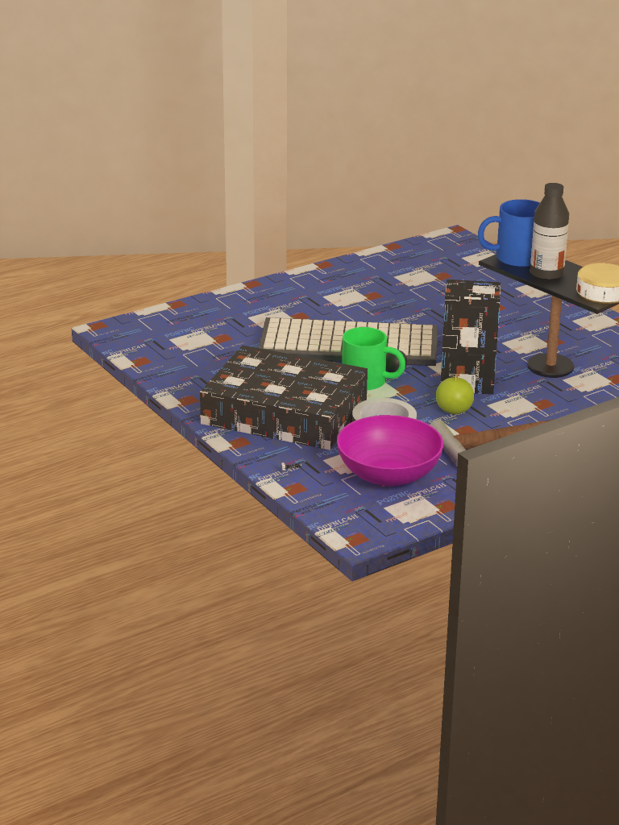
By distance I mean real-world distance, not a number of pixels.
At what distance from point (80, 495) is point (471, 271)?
3.731 ft

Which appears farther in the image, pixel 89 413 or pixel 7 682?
pixel 89 413

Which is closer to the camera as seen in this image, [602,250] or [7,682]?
[7,682]

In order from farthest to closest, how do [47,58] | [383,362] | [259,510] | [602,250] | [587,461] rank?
1. [602,250]
2. [47,58]
3. [259,510]
4. [383,362]
5. [587,461]

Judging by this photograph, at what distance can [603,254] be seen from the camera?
5003mm

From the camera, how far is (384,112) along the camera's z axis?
4.839m

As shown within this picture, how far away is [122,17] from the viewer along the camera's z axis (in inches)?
182.30

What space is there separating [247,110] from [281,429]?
140.7 centimetres

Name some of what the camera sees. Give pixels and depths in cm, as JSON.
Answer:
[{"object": "mug", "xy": [370, 354], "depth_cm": 274.9}]

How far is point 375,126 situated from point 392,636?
6.349ft

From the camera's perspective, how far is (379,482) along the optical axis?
248.9cm

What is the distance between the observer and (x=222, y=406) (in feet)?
8.689

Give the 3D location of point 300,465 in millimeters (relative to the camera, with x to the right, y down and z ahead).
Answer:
(-14, 79, 2558)

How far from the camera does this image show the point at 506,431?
262.1 cm

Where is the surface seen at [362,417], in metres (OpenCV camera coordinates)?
(0.082, 0.008, 2.653)

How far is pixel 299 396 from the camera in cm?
263.8

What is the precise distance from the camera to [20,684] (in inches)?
127.83

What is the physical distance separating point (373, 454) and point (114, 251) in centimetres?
252.8
